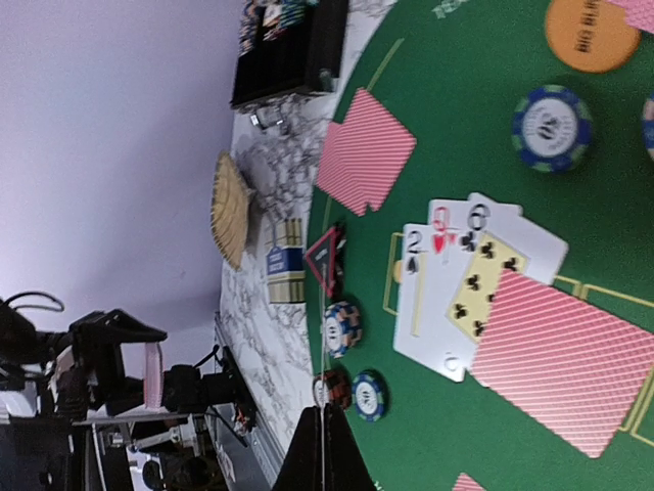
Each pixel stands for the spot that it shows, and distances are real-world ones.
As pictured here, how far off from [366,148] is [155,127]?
52.5cm

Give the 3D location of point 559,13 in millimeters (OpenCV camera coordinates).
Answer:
(114, -108, 115)

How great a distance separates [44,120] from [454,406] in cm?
76.6

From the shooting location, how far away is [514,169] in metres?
0.154

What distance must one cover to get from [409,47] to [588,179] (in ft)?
0.513

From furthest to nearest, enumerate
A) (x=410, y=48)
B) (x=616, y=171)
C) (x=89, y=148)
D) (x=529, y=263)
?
(x=89, y=148), (x=410, y=48), (x=529, y=263), (x=616, y=171)

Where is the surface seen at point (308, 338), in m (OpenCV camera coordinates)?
(-0.011, 0.100, 0.362)

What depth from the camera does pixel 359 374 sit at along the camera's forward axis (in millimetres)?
264

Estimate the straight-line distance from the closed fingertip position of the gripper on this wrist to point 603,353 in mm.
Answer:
121

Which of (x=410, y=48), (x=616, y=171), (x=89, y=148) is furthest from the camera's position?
(x=89, y=148)

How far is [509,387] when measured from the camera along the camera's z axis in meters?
0.153

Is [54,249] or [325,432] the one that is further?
[54,249]

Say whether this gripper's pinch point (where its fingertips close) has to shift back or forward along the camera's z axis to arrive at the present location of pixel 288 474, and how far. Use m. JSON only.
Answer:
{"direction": "back", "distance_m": 0.032}

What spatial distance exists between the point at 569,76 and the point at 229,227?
0.557 metres

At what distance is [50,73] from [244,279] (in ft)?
1.823

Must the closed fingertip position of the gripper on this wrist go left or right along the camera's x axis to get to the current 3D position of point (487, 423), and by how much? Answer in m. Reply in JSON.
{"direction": "right", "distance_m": 0.093}

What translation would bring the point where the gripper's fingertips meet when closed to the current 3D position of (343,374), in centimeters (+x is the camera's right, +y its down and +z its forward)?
(2.1, 6.3, 20.0)

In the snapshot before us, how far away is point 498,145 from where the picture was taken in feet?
0.532

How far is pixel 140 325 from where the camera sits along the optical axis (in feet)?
1.110

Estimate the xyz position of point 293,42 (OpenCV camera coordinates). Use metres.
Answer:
(-0.028, -0.227, 0.356)

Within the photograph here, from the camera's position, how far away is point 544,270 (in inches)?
5.52

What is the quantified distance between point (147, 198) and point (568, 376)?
72.5 centimetres

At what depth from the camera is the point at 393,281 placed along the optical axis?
0.239 meters

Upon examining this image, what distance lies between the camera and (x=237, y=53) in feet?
2.091

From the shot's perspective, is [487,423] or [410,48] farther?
[410,48]

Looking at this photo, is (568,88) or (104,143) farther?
(104,143)

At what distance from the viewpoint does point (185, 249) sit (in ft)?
2.401
